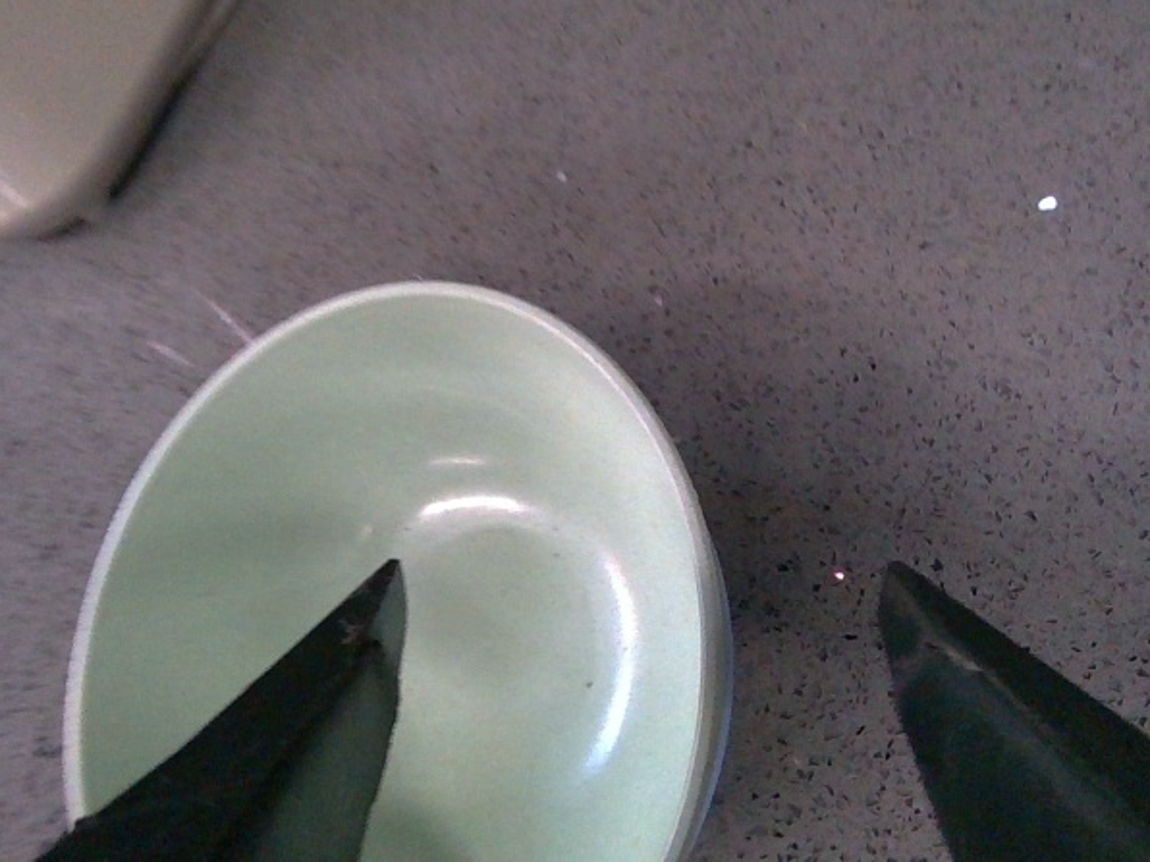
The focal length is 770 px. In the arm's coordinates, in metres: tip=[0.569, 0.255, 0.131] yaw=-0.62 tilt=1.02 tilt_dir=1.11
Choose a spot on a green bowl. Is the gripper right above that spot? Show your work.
Green bowl: at (433, 427)
Spot straight below the gripper: (689, 681)
Gap right in the image ≈ -0.055 m
Gap up in the image ≈ 0.054 m
Image right, in the arm's axes = (cos(yaw), sin(yaw)) = (cos(-0.62), sin(-0.62)) = (0.814, -0.581)
Image up, in the arm's axes = (-sin(yaw), cos(yaw)) = (0.581, 0.814)
Move = gap right × image right + gap up × image up = -0.055 × (0.814, -0.581) + 0.054 × (0.581, 0.814) = (-0.013, 0.076) m
Goal = tip + move = (0.569, 0.255) + (-0.013, 0.076) = (0.556, 0.331) m
Length of the move = √((-0.013)² + 0.076²) = 0.077 m
Lined up (within 0.02 m)? 0.077 ≥ 0.02, so no
